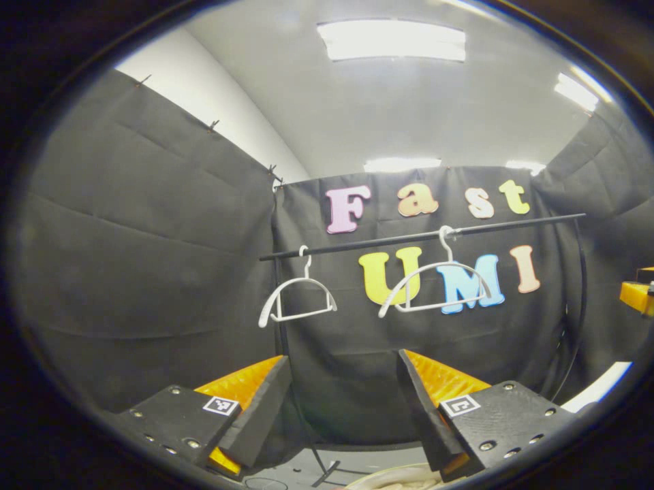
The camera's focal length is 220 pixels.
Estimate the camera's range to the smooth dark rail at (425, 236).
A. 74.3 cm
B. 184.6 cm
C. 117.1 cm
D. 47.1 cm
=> D.
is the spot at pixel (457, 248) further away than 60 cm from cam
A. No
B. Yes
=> B.
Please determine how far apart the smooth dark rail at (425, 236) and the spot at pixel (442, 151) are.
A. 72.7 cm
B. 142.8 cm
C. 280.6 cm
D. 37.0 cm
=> C.
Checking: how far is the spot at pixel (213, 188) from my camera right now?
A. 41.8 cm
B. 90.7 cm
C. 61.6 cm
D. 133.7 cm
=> B.
